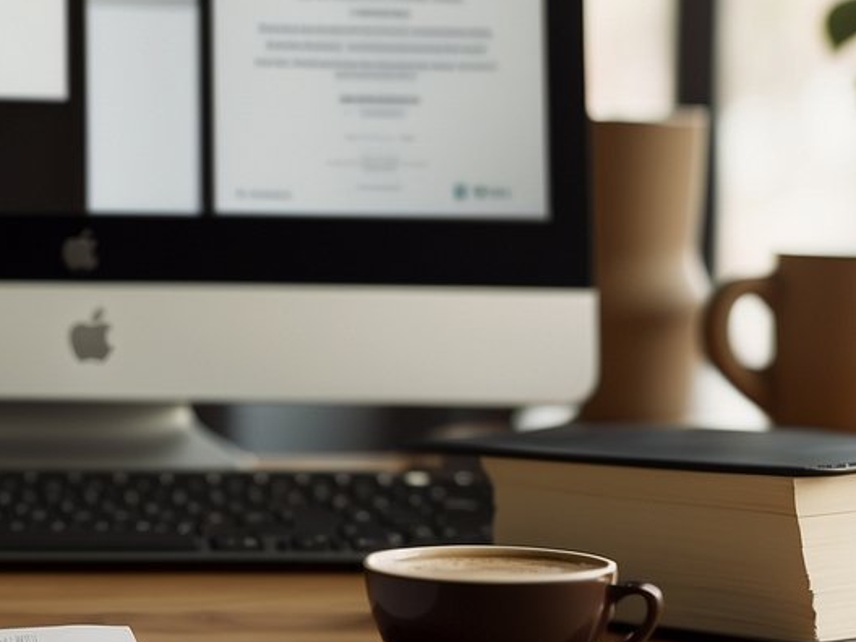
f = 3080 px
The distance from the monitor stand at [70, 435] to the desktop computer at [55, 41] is 0.21 meters.
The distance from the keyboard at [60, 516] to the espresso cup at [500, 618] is 0.34 meters.
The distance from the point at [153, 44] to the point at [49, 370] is 0.17 meters.
